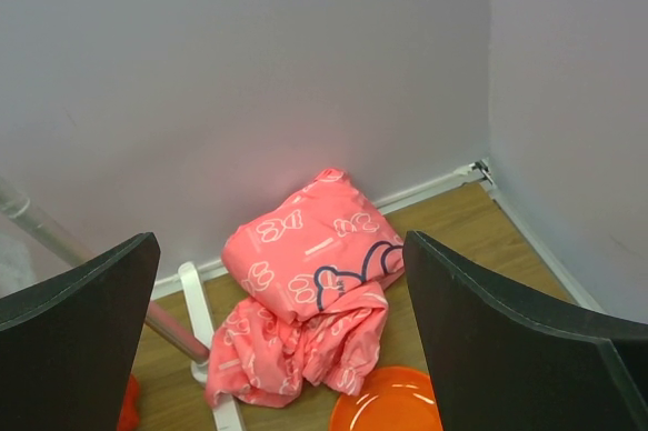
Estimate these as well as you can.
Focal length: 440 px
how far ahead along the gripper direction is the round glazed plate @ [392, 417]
3.5 centimetres from the fingertips.
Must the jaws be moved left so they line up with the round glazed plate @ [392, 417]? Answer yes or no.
No
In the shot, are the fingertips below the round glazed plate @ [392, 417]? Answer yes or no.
No.
